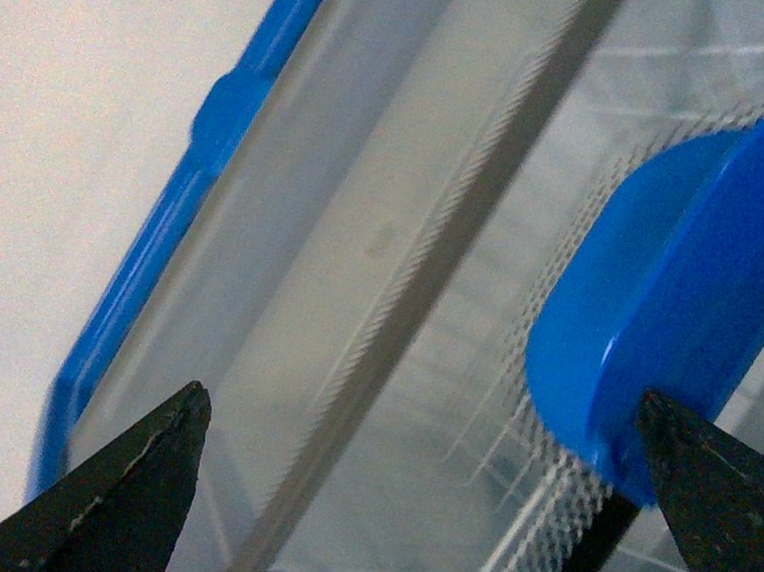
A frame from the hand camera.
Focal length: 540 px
Input: offset fingertips→the handle located at (x=681, y=290), gripper frame, all three axes
A rough figure will do.
Output: Travel 46 millimetres right, 23 millimetres up and 5 millimetres forward.
